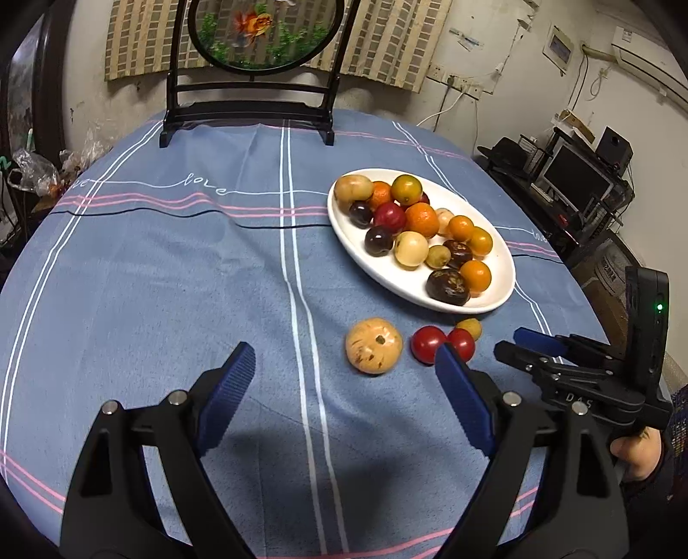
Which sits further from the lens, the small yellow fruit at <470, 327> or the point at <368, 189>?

The point at <368, 189> is further.

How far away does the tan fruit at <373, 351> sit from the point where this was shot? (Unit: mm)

180 mm or so.

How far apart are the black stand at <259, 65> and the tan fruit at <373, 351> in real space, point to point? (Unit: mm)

541 mm or so.

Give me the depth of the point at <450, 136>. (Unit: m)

That's 1.200 m.

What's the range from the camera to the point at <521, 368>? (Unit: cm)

I'd say 15.9 cm.

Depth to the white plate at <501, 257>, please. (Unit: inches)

Estimated at 12.4 in.

